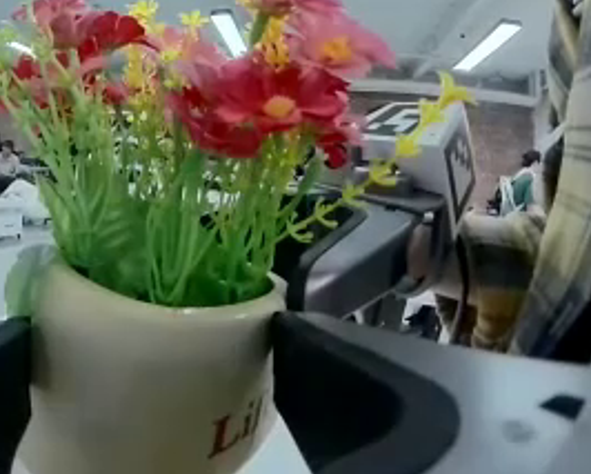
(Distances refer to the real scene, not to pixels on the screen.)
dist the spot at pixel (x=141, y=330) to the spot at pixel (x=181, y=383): 2.2 cm.
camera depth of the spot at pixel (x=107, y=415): 9.4 cm.
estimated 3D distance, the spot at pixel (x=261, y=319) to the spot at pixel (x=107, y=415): 5.8 cm.
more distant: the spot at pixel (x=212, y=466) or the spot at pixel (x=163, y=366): The spot at pixel (x=212, y=466).
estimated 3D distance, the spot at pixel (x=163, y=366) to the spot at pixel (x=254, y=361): 3.2 cm.
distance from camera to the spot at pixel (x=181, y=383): 10.0 cm.
